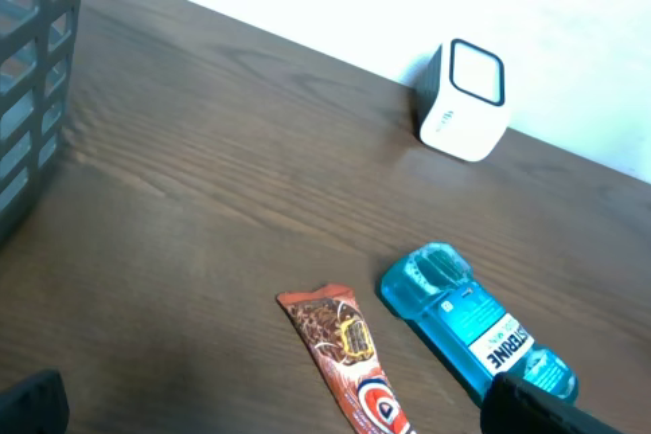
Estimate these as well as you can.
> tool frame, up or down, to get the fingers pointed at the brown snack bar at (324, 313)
down
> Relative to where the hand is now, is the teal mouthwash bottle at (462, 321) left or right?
right
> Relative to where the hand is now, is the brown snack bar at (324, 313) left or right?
right
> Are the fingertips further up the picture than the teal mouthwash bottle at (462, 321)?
no
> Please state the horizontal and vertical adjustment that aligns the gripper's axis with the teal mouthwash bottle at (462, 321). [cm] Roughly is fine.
right: 12 centimetres, then down: 10 centimetres
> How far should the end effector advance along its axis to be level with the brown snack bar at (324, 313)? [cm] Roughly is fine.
15 centimetres
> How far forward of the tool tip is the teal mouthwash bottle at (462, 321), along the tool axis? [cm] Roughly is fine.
16 centimetres
